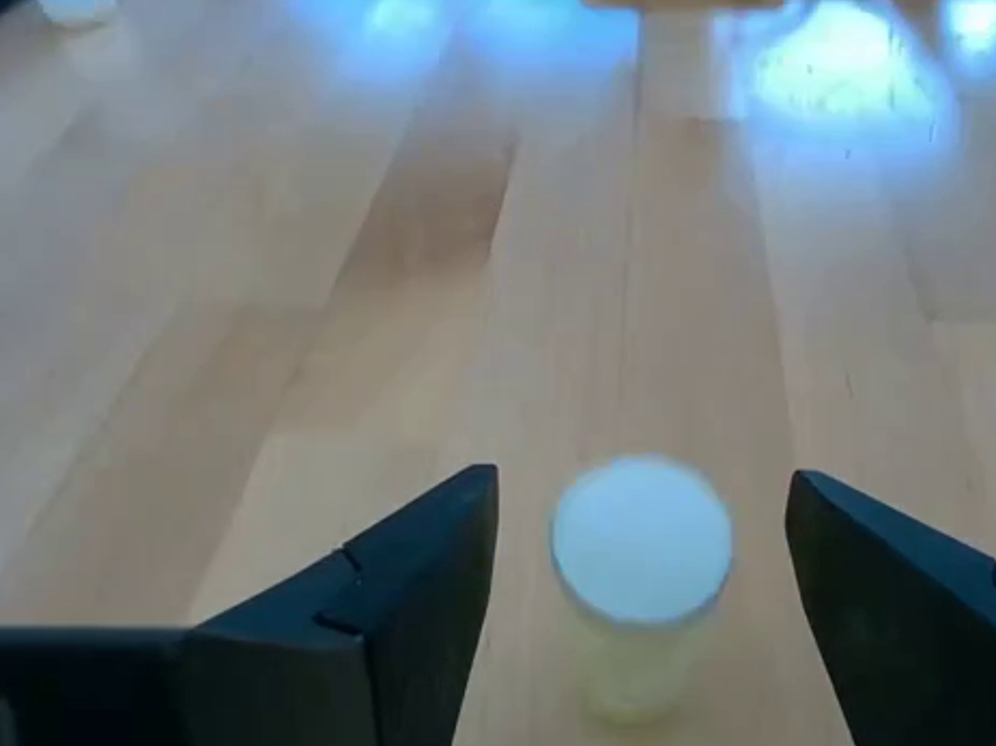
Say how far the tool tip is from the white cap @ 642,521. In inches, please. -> About 0.3 inches.
